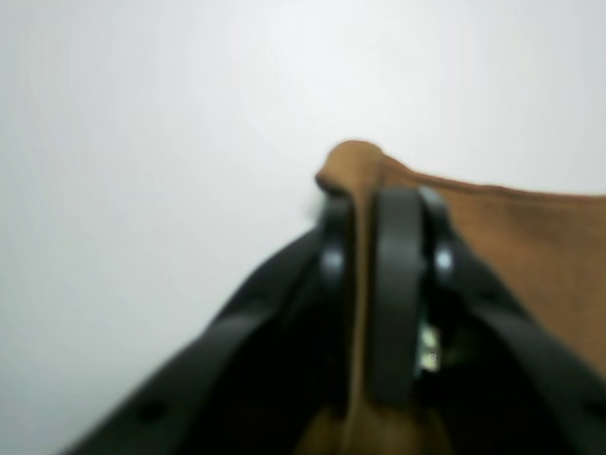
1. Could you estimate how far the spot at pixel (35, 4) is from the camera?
5.1 in
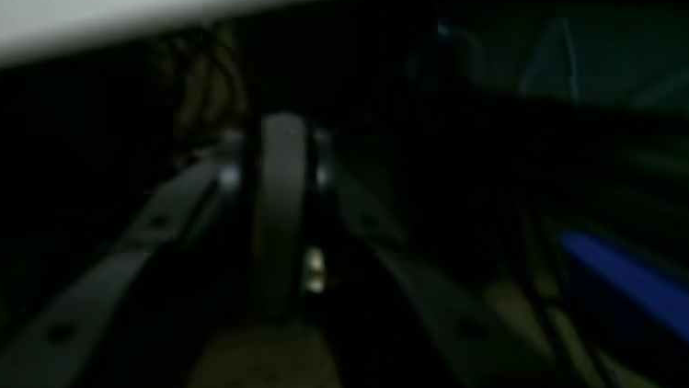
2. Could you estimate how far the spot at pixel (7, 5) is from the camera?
4.9 in
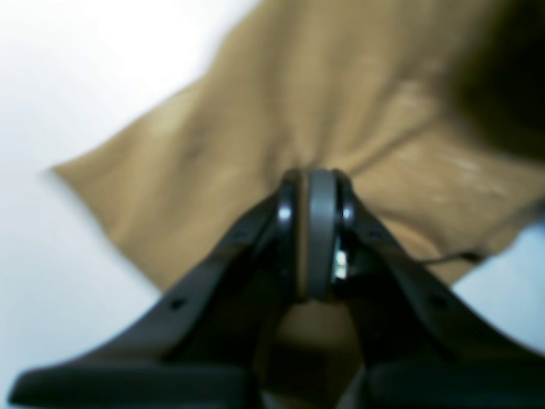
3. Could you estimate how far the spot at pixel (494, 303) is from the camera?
6.0 in
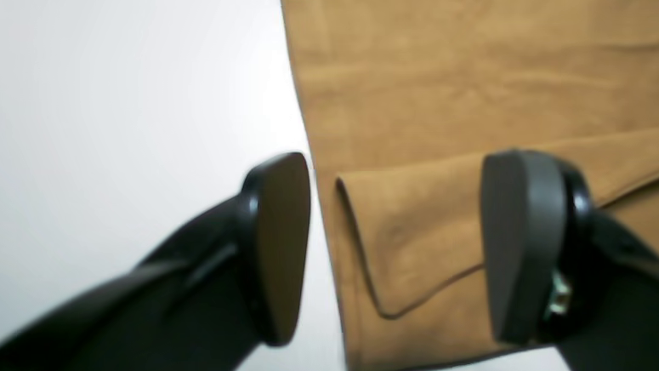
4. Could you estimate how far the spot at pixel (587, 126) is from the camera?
9.0 in
